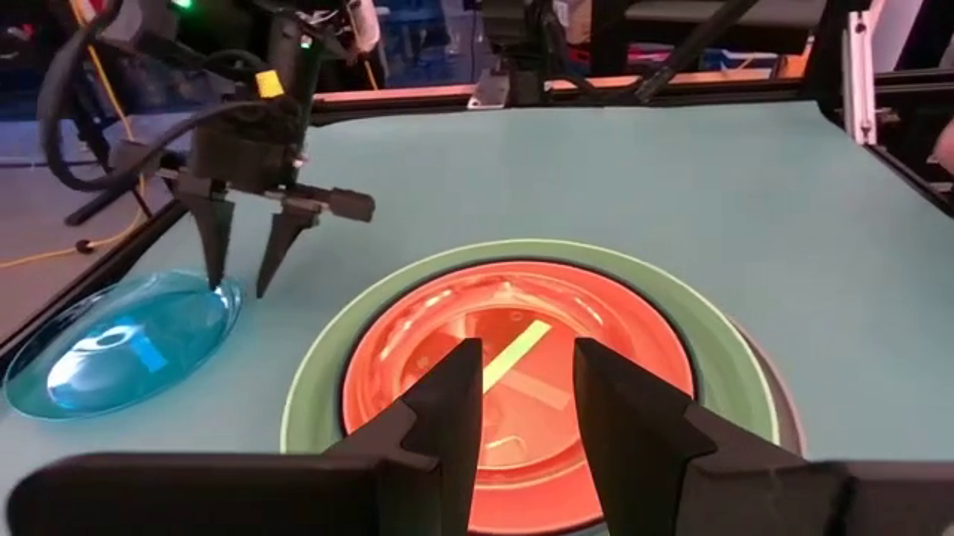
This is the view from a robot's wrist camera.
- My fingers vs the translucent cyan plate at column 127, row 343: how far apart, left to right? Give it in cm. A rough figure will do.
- Left by 28 centimetres
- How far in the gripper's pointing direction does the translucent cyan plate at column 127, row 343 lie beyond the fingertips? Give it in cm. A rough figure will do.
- 23 centimetres
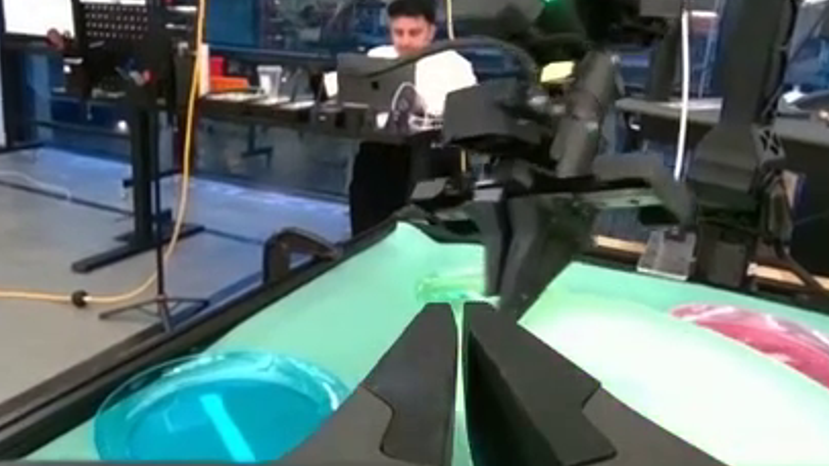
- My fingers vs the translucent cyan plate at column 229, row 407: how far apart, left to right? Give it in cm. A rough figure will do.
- Left by 12 centimetres
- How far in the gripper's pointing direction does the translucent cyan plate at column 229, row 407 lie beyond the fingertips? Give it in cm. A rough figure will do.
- 27 centimetres
